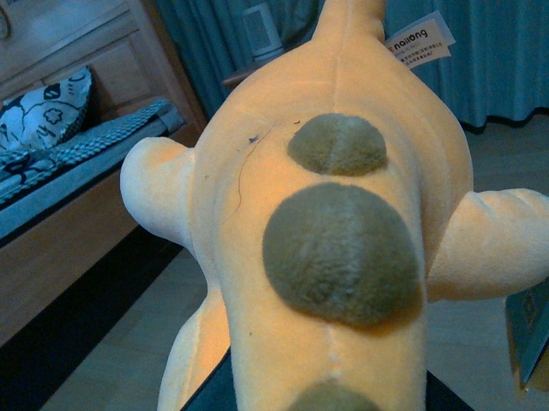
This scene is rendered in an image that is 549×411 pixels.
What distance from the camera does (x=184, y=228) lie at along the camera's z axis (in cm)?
12.3

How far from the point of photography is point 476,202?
114 millimetres

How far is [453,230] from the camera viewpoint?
112mm

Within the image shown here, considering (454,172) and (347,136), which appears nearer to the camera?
(347,136)

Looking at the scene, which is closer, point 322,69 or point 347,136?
point 347,136

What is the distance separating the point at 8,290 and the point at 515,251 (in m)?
1.082

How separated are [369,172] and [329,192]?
1.1 cm

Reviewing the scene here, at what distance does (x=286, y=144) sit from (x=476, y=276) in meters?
0.083

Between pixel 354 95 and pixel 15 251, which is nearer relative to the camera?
pixel 354 95

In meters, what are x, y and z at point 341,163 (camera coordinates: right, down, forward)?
(0.013, -0.009, 0.064)

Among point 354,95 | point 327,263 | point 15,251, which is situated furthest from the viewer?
point 15,251

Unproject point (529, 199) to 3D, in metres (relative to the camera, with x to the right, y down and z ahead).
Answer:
(0.088, -0.004, 0.116)

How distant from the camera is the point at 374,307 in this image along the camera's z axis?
0.055 m

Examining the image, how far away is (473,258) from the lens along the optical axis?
111 mm

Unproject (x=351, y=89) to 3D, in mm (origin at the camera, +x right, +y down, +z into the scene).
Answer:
(24, -38, 107)

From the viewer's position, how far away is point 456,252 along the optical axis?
112 mm

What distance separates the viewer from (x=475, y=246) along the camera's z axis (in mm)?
111

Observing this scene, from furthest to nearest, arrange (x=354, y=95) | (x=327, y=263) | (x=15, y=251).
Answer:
1. (x=15, y=251)
2. (x=354, y=95)
3. (x=327, y=263)

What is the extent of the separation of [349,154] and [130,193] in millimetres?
111

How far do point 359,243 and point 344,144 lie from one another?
2.0 cm

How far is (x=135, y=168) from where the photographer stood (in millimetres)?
146

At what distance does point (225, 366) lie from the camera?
6.4 cm
